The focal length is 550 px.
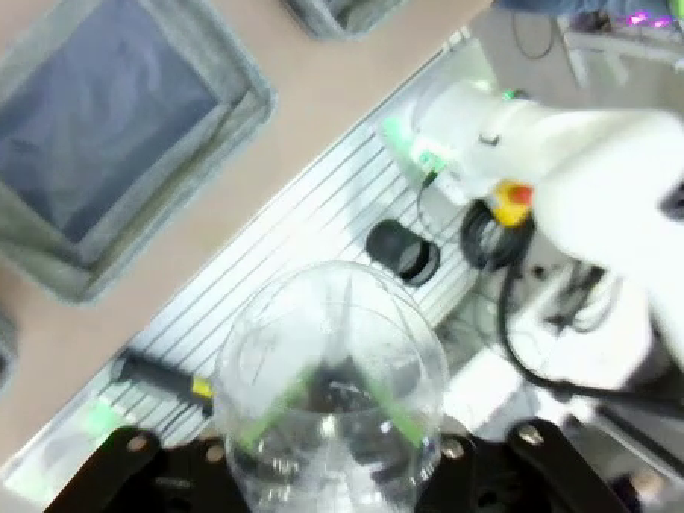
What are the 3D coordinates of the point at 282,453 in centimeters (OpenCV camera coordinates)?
(-1.1, 3.8, 10.2)

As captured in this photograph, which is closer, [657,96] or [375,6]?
[375,6]

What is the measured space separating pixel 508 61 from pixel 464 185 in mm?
1178

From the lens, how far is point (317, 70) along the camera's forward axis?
1.935ft

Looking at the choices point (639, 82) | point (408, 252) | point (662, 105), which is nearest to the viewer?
point (408, 252)

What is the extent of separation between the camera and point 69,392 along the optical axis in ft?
1.916

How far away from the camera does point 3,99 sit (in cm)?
43.1

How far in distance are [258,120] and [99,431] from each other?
0.565 meters

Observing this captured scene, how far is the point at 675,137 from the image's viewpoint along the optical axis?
1.830 feet

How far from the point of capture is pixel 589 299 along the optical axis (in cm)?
108.9

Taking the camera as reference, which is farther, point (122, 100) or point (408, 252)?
point (408, 252)

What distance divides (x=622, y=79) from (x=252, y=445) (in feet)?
7.914

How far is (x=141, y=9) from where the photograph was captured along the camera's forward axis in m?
0.466

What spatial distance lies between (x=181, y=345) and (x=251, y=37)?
47.6 cm

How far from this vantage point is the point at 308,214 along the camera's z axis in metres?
0.832

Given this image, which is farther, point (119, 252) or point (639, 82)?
point (639, 82)

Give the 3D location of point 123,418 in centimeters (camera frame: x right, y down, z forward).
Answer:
(-33.4, 25.3, 78.2)

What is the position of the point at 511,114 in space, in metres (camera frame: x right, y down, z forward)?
(0.233, -0.191, 0.711)

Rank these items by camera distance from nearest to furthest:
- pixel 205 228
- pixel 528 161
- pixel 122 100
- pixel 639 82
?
pixel 122 100
pixel 205 228
pixel 528 161
pixel 639 82

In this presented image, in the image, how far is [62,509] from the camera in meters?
0.088

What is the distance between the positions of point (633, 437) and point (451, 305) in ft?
2.190

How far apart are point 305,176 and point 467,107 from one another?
0.859 ft

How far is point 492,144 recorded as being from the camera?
730 millimetres
